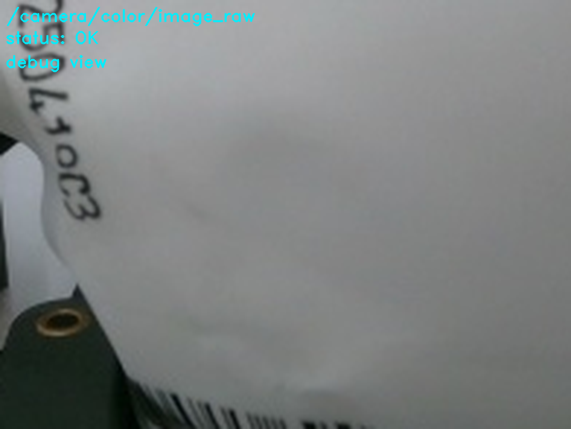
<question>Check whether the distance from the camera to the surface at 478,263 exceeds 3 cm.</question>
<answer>yes</answer>
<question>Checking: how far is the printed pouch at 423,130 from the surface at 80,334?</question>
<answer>5.7 cm</answer>
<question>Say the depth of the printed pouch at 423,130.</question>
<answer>5.2 cm</answer>
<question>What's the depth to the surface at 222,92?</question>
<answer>5.7 cm</answer>
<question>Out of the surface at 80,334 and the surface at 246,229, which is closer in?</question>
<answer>the surface at 246,229</answer>
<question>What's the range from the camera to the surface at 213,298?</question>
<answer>6.7 cm</answer>
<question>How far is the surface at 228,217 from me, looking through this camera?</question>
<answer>6.2 cm</answer>
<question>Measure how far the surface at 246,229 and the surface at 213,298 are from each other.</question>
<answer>1.0 cm</answer>
